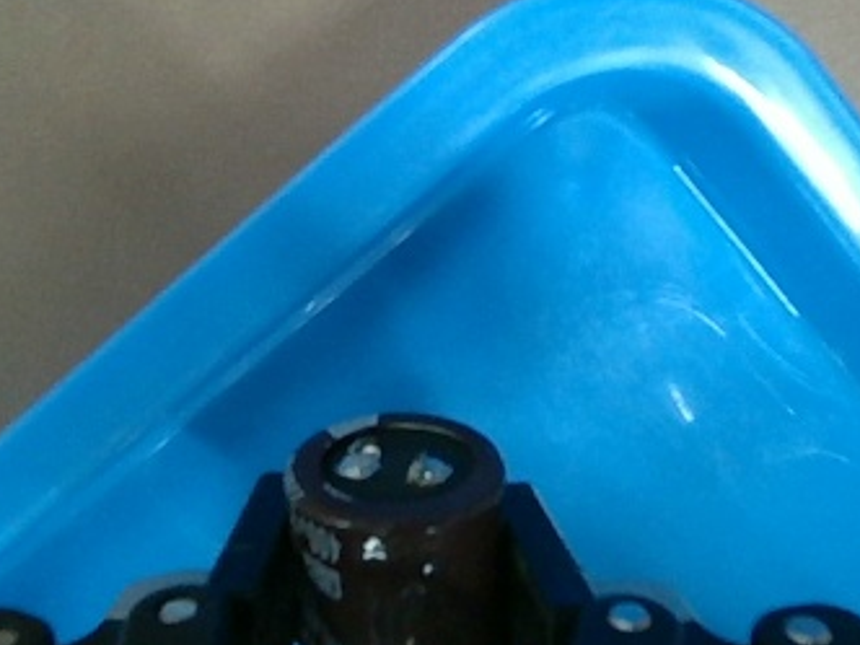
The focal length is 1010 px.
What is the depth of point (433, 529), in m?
0.123
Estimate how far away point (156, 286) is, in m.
0.178
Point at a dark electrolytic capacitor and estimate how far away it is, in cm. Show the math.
Pixel: (395, 493)
Edge pixels: (304, 606), (501, 606)
Apparent size = 501 - 304 = 197 px
Real size ≈ 2.6 cm
Distance from the camera = focal length · real size / apparent size = 1010 · 2.6 / 197 = 13.3 cm
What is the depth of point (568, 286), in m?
0.179
